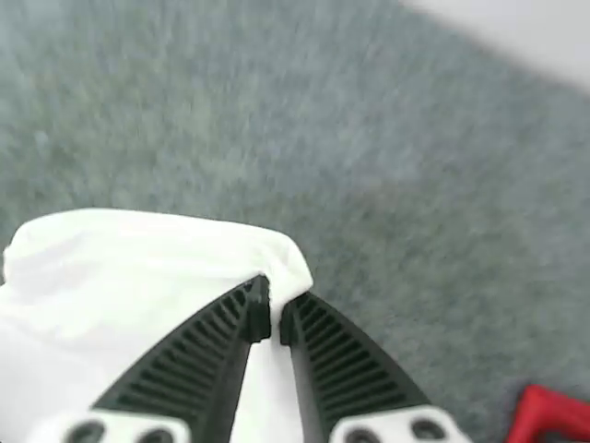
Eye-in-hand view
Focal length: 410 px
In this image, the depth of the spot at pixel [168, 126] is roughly 27 centimeters.
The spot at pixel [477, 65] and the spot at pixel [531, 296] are 16 centimeters apart.
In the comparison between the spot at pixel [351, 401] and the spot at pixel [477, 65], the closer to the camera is the spot at pixel [351, 401].
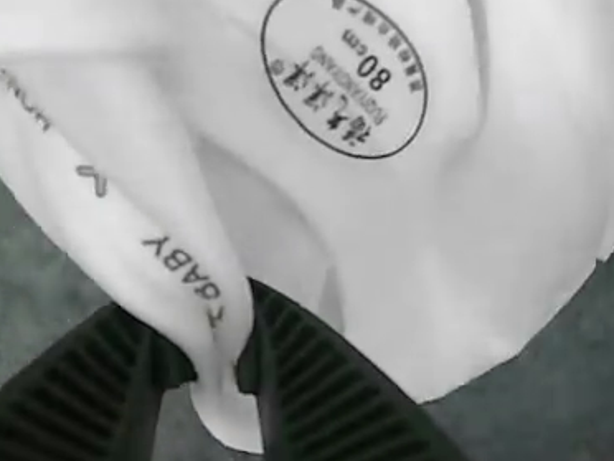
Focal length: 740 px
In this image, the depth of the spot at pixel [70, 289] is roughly 20 centimeters.
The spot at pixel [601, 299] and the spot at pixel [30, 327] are 15 centimeters apart.
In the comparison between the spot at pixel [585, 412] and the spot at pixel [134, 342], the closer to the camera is the spot at pixel [134, 342].
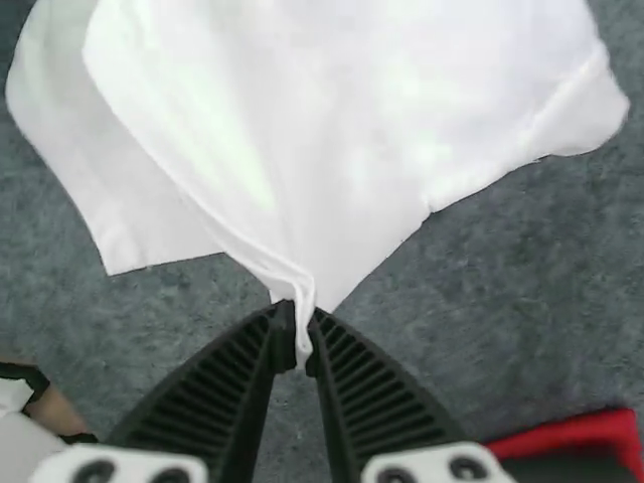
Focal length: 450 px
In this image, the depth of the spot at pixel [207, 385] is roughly 10 centimeters.
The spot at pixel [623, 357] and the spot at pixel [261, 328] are 23 centimeters apart.
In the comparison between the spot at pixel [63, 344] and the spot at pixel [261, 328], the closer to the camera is the spot at pixel [261, 328].
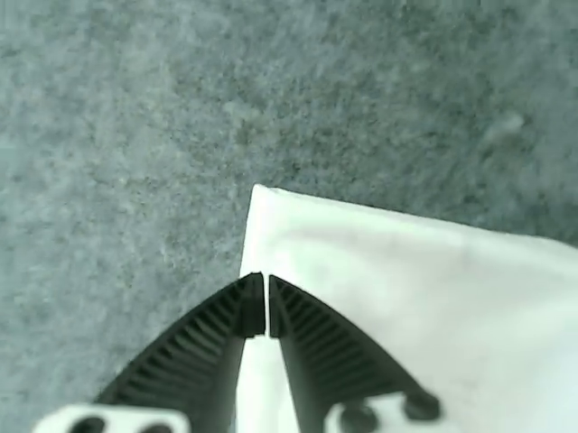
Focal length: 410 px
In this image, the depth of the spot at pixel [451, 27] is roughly 14 centimeters.
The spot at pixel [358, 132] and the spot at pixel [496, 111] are 5 centimeters apart.
